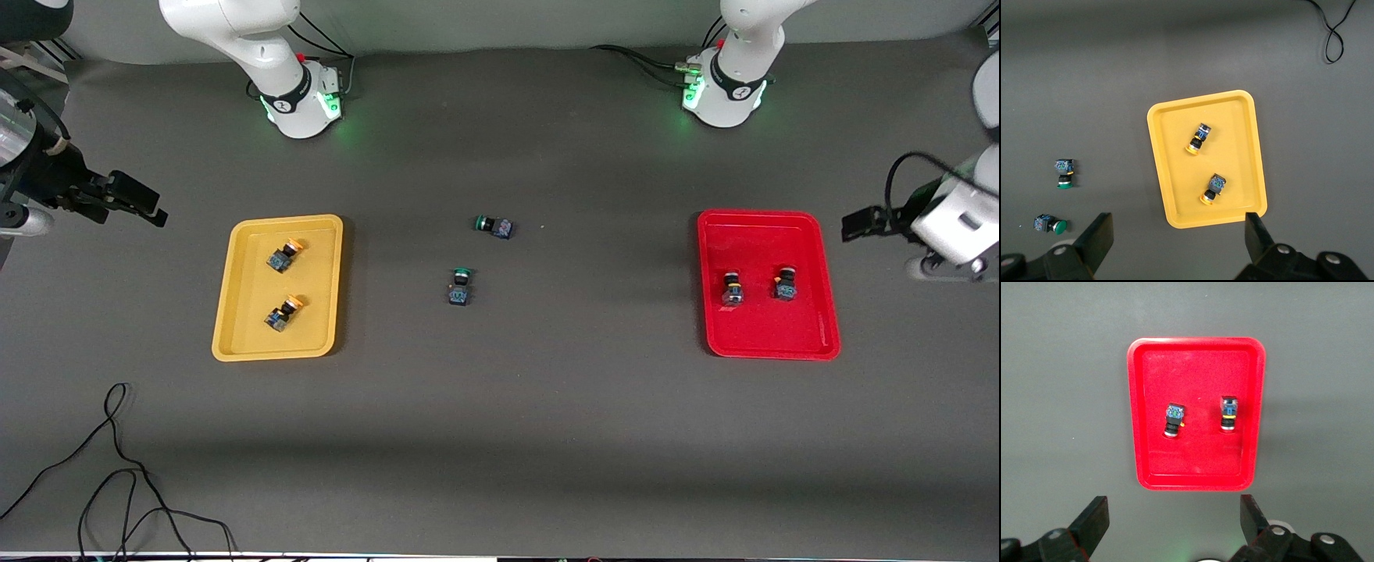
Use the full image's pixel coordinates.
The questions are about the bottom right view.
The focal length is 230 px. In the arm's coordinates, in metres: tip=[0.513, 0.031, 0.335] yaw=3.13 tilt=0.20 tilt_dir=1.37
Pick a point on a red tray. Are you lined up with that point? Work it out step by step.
Red tray: at (1196, 479)
Going straight down, the gripper lands at: (1190, 409)
Error right in the picture ≈ 0.013 m
Error up in the picture ≈ -0.170 m
Picture right, in the arm's axes = (cos(yaw), sin(yaw)) = (cos(3.13), sin(3.13)) = (-1.000, 0.012)
Picture up, in the arm's axes = (-sin(yaw), cos(yaw)) = (-0.012, -1.000)
Move = error right * picture right + error up * picture up = 0.013 * (-1.000, 0.012) + (-0.170) * (-0.012, -1.000) = (-0.011, 0.170) m
Target = tip + move = (0.513, 0.031) + (-0.011, 0.170) = (0.502, 0.201) m
Distance to move = sqrt((-0.011)^2 + 0.170^2) = 0.170 m
Lined up (within 0.02 m)? 0.170 >= 0.02, so no
